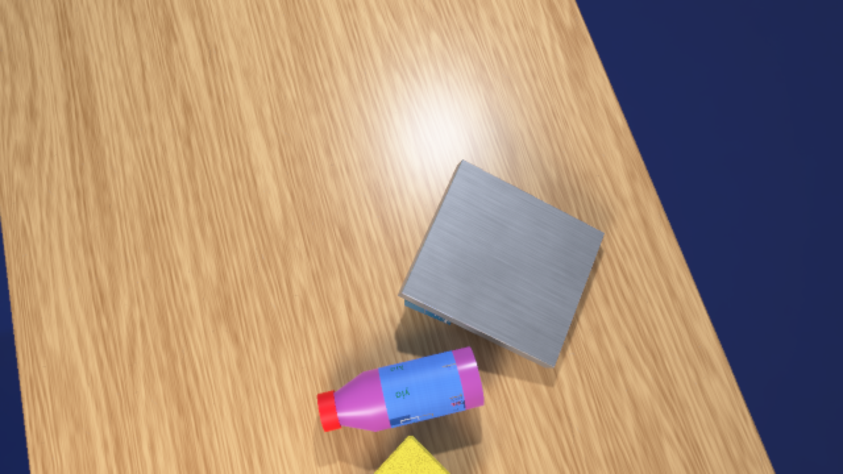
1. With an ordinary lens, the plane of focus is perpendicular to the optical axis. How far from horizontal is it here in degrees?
roughly 18°
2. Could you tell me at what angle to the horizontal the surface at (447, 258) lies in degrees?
roughly 14°
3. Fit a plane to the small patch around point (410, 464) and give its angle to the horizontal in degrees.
roughly 0°
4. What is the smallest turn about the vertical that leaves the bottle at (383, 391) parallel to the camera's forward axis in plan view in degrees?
roughly 76°
